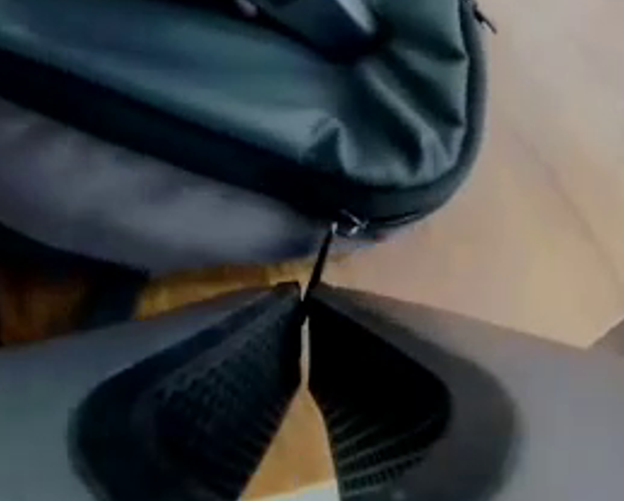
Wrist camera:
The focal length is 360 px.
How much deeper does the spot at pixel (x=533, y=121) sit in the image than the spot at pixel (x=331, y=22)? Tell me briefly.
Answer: Looks like 7 centimeters.
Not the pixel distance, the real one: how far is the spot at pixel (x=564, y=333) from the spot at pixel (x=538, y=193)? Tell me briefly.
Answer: About 7 centimeters.
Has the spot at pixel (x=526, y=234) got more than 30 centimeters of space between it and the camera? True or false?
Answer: False.
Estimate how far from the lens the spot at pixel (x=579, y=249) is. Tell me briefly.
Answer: About 17 centimeters from the camera.
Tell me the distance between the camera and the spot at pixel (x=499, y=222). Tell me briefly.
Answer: Looks like 17 centimeters.
